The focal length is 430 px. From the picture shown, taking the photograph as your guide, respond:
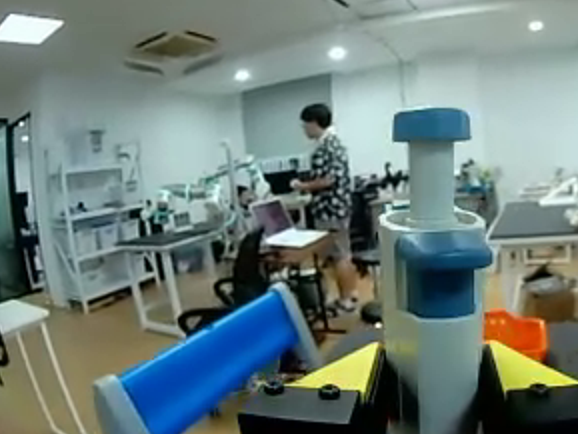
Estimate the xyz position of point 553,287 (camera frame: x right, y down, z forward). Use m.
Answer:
(1.542, 0.453, 2.159)

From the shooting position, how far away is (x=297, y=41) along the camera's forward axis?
4312 millimetres

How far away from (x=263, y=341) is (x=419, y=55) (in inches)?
209.72

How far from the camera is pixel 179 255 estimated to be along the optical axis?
5.630 meters

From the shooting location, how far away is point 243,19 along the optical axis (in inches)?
145.00

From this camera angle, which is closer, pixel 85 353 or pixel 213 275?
pixel 85 353

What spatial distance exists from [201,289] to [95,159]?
1944 millimetres

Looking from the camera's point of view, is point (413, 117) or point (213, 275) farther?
point (213, 275)

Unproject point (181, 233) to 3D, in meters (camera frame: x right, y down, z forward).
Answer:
(-0.955, 0.145, 3.637)

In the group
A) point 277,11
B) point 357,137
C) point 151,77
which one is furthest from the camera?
point 357,137

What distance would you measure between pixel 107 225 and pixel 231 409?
3165 mm

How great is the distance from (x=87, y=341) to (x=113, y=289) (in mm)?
1221

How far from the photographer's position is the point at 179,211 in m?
4.051

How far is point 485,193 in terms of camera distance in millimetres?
3932

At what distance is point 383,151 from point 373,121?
1.414 ft

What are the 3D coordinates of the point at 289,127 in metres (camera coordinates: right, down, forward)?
(-0.028, -1.303, 6.180)

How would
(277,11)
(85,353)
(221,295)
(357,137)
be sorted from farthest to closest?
(357,137), (277,11), (85,353), (221,295)

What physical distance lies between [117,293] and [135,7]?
3.078 m

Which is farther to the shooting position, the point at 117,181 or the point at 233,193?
the point at 117,181

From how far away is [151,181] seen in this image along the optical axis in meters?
5.348

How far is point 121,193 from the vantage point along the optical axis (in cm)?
492.8

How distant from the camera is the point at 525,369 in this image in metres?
0.077

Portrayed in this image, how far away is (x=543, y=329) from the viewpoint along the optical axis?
2.176 feet
